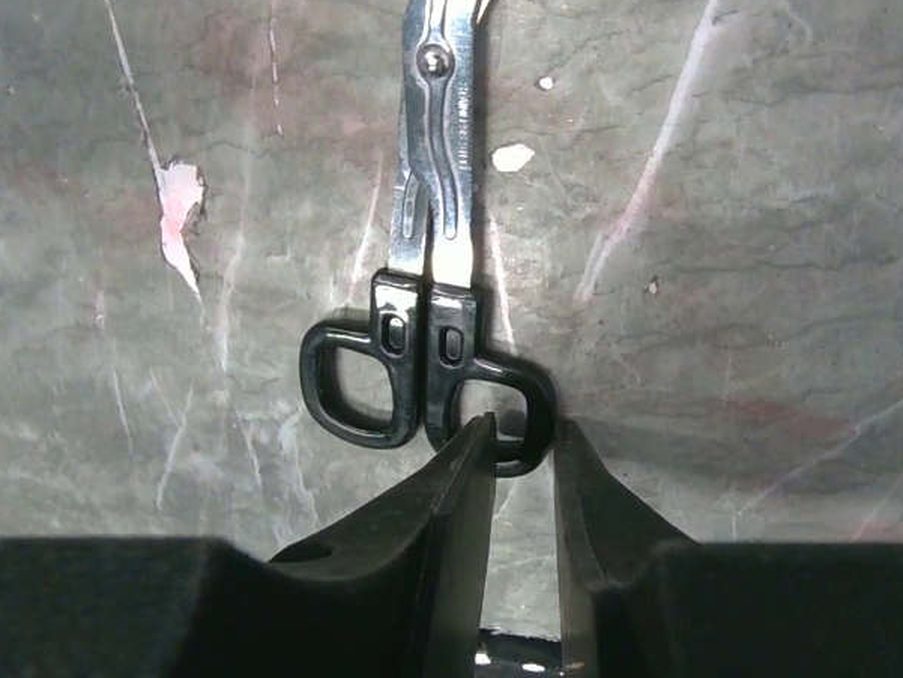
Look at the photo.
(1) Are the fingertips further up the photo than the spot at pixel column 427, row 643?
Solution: Yes.
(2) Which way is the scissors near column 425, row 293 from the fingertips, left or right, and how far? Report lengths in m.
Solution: Approximately 0.021 m left.
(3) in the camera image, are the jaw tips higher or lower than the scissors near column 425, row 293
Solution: The jaw tips are lower in the camera image.
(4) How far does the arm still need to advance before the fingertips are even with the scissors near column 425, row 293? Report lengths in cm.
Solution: 2.0 cm or so.
